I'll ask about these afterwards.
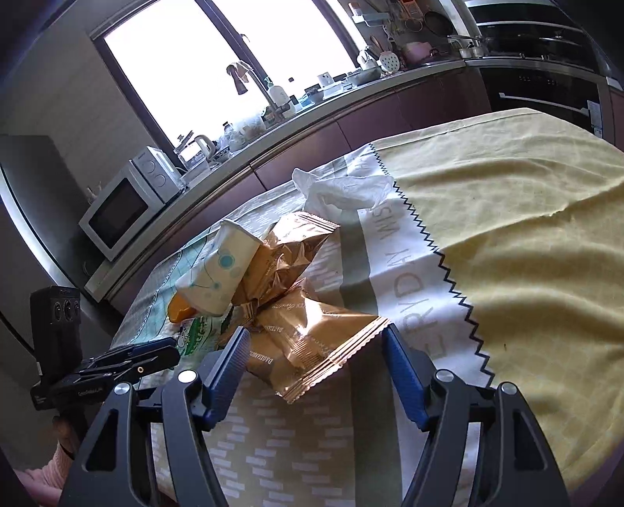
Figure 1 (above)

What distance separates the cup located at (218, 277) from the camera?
Looking through the camera, the cup located at (218, 277) is about 0.173m away.
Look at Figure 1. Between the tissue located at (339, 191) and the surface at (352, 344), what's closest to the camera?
Comparing the tissue located at (339, 191) and the surface at (352, 344), the smaller distance from the camera belongs to the surface at (352, 344).
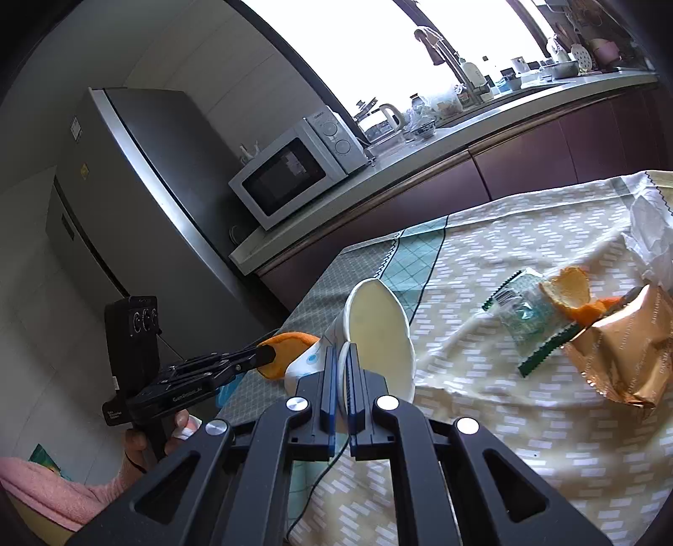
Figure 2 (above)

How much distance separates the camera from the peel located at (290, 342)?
The peel located at (290, 342) sits 0.222m from the camera.
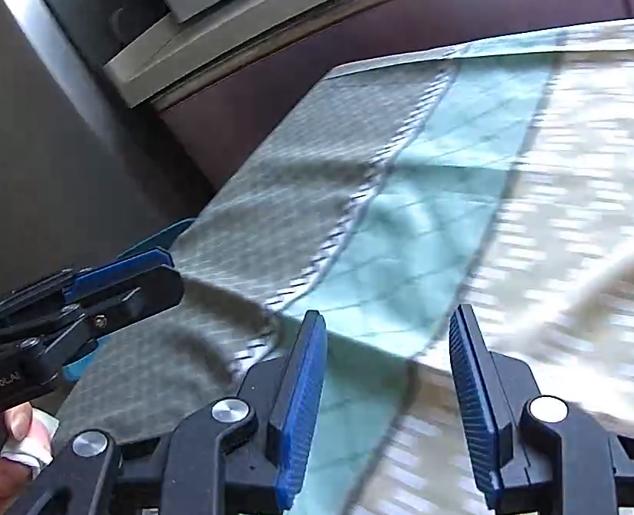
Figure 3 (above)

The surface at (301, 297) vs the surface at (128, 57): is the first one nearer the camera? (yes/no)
Yes
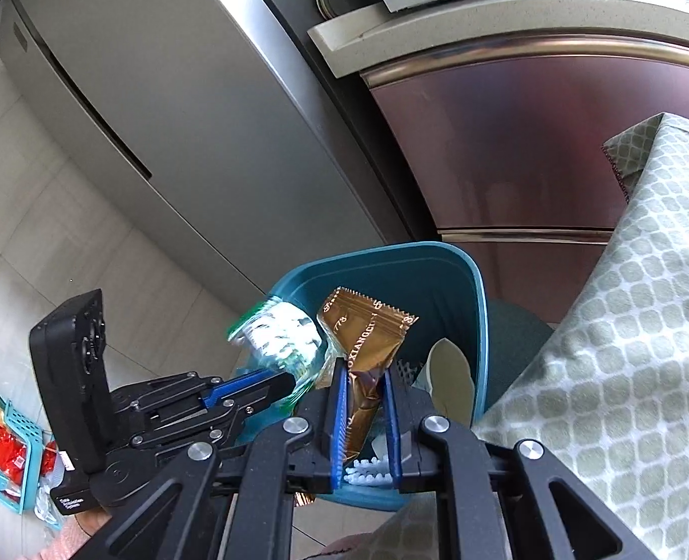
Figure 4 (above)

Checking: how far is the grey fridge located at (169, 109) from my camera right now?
The z-distance from the camera to the grey fridge located at (169, 109) is 0.398m.
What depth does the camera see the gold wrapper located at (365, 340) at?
The photo places the gold wrapper located at (365, 340) at a depth of 0.120m.
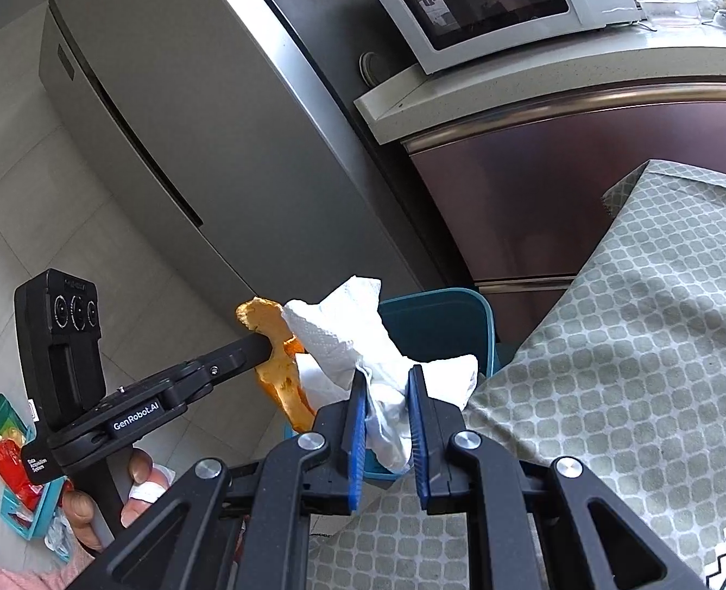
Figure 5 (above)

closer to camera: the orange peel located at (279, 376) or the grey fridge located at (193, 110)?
Of the orange peel located at (279, 376) and the grey fridge located at (193, 110), the one in front from the camera's view is the orange peel.
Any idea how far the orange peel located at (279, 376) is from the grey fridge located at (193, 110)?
The estimated distance from the grey fridge located at (193, 110) to the orange peel located at (279, 376) is 0.528m.
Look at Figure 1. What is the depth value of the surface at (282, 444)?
Relative to the camera, the surface at (282, 444) sits at a depth of 0.110m.
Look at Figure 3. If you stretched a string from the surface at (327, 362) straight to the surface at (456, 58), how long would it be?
A string stretched from the surface at (327, 362) to the surface at (456, 58) would measure 0.269m.
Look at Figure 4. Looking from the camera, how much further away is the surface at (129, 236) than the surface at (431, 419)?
The depth of the surface at (129, 236) minus the depth of the surface at (431, 419) comes out to 0.882m.
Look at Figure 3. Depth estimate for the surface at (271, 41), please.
Looking through the camera, the surface at (271, 41) is about 0.596m away.
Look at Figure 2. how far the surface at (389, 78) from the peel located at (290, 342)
A string stretched from the surface at (389, 78) to the peel located at (290, 342) would measure 1.297m.
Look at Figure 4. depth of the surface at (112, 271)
From the lens, the surface at (112, 271) is about 0.909m away.
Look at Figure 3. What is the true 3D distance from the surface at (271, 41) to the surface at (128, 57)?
A string stretched from the surface at (271, 41) to the surface at (128, 57) would measure 0.269m.
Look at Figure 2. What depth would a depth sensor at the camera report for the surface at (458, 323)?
The surface at (458, 323) lies at roughly 0.219m from the camera.
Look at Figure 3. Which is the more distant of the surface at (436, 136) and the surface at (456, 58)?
When the surface at (436, 136) and the surface at (456, 58) are compared by camera distance, the farther is the surface at (456, 58).
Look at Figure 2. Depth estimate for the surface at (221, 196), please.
The depth of the surface at (221, 196) is 0.866m.
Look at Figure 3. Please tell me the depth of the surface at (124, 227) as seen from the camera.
The surface at (124, 227) sits 0.770m from the camera.
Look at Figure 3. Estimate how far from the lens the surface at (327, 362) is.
The surface at (327, 362) sits 0.215m from the camera.
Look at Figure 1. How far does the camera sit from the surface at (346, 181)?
By my estimate, the surface at (346, 181) is 0.211m from the camera.
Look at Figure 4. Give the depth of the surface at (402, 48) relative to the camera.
From the lens, the surface at (402, 48) is about 0.296m away.
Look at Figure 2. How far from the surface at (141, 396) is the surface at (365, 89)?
The surface at (365, 89) and the surface at (141, 396) sit about 1.357m from each other.
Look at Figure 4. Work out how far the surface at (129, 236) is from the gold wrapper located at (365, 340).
In the real scene, the surface at (129, 236) and the gold wrapper located at (365, 340) are separated by 1.191m, point to point.
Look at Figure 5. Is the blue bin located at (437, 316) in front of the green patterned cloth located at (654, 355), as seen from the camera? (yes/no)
No
